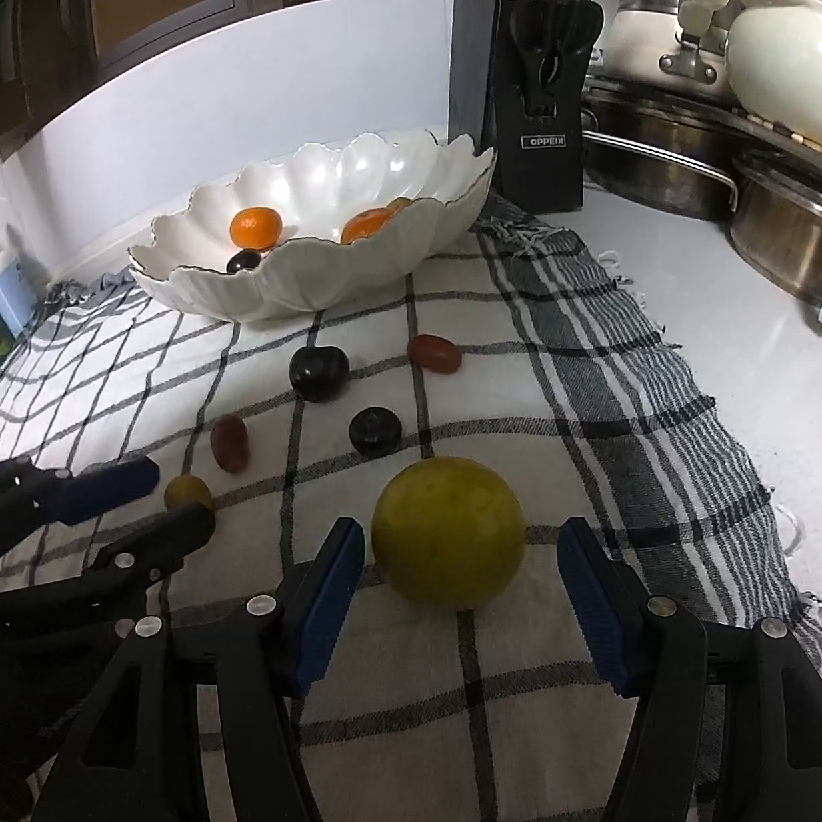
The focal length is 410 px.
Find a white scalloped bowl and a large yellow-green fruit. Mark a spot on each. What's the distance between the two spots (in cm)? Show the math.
White scalloped bowl: at (319, 188), depth ≈ 34.7 cm
Large yellow-green fruit: at (449, 522), depth ≈ 10.6 cm
Difference in the image plane ≈ 28.7 cm
Depth difference = 34.7 - 10.6 = 24.1 cm
Straight-line distance = √(difference in the image plane² + depth difference²) = √(28.7² + 24.1²) = 37.5 cm
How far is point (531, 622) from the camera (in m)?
0.122
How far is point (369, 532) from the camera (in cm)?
14.7
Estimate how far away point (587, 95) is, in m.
0.321
